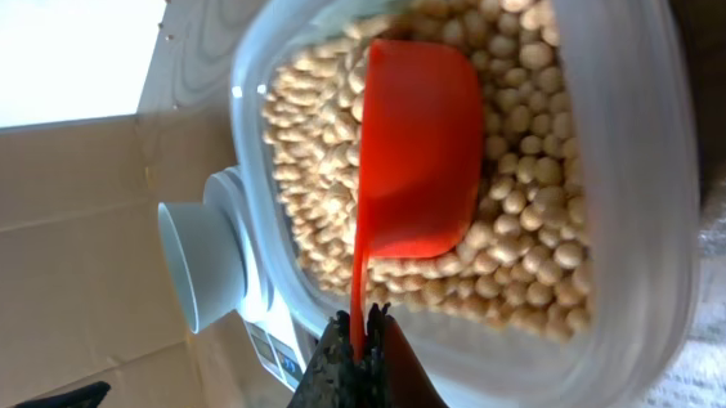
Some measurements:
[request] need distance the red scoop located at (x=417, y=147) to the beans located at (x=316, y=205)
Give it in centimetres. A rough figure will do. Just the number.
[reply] 8
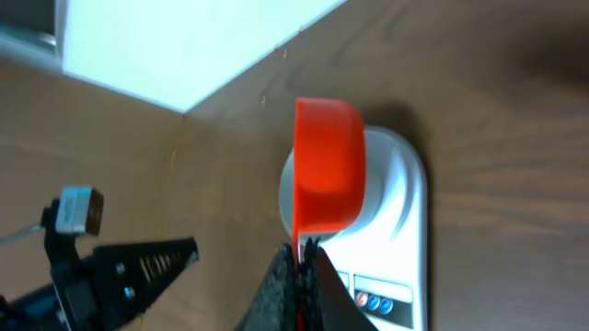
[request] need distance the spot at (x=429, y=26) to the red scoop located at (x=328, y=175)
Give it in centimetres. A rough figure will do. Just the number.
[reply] 33
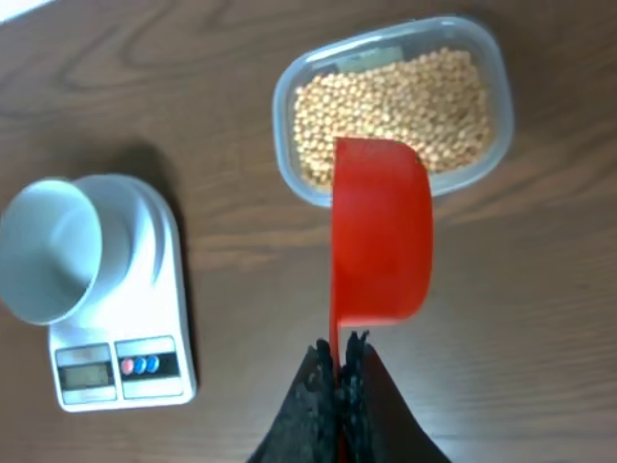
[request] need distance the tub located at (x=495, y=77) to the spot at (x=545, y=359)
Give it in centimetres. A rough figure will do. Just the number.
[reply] 20
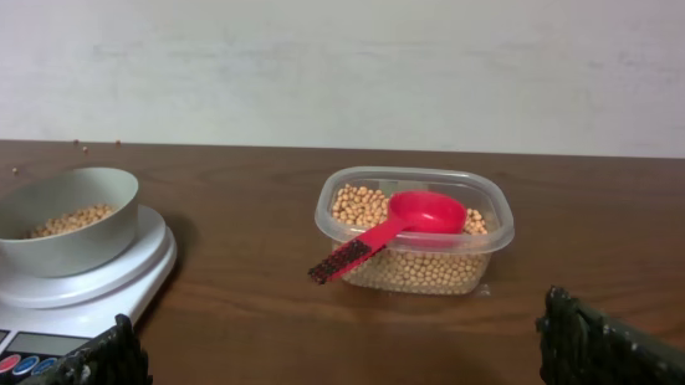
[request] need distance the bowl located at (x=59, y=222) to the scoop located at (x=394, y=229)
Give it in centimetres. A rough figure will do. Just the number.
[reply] 30
